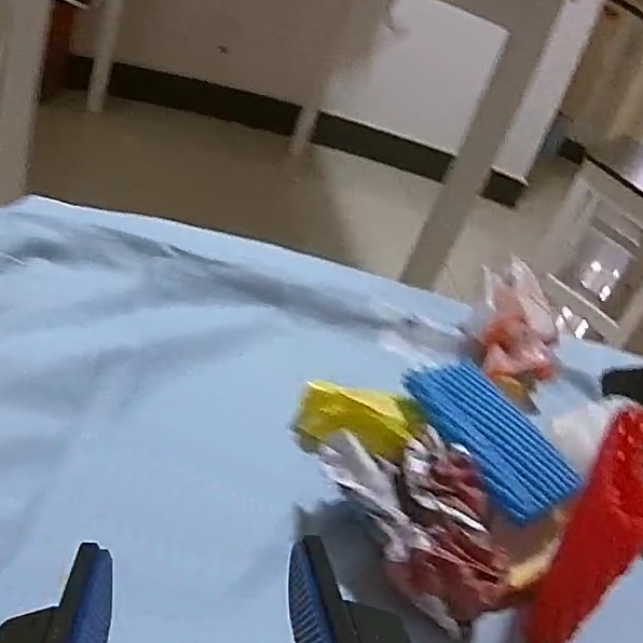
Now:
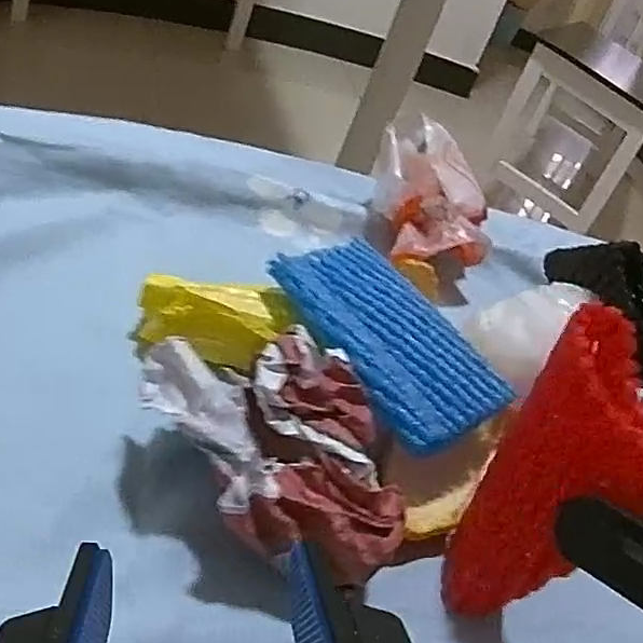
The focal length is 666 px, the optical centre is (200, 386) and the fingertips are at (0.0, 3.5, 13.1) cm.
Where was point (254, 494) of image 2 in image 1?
[413, 548]
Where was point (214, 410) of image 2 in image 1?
[376, 487]
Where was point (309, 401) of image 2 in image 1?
[442, 483]
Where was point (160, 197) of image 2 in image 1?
[302, 313]
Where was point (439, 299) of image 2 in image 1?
[524, 408]
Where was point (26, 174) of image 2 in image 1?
[195, 284]
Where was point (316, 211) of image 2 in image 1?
[424, 333]
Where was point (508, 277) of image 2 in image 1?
[571, 391]
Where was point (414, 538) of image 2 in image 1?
[513, 589]
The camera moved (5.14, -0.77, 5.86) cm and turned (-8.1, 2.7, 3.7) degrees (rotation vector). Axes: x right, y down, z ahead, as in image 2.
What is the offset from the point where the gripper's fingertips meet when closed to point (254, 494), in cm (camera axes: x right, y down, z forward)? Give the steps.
Same point in image 1: (413, 548)
Lens distortion: too large to triangulate
Depth ≈ 17.0 cm
Right of the camera = (x - centre x) × depth / focal length = (254 - 200) × 17.0 / 666 = 1.4 cm
Down from the camera = (y - centre y) × depth / focal length = (494 - 386) × 17.0 / 666 = 2.8 cm
From the fingertips = (right, down, depth) - fingertips = (1.4, 2.8, 17.0) - (0.0, 3.5, 13.1) = (1.4, -0.7, 3.9) cm
Between the fingers? no
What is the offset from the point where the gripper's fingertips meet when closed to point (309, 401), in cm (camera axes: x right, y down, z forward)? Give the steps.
Same point in image 1: (442, 483)
Lens distortion: too large to triangulate
Depth ≈ 19.3 cm
Right of the camera = (x - centre x) × depth / focal length = (309 - 200) × 19.3 / 666 = 3.2 cm
Down from the camera = (y - centre y) × depth / focal length = (401 - 386) × 19.3 / 666 = 0.4 cm
From the fingertips = (right, down, depth) - fingertips = (3.2, 0.4, 19.3) - (0.0, 3.5, 13.1) = (3.2, -3.1, 6.2) cm
Between the fingers? no
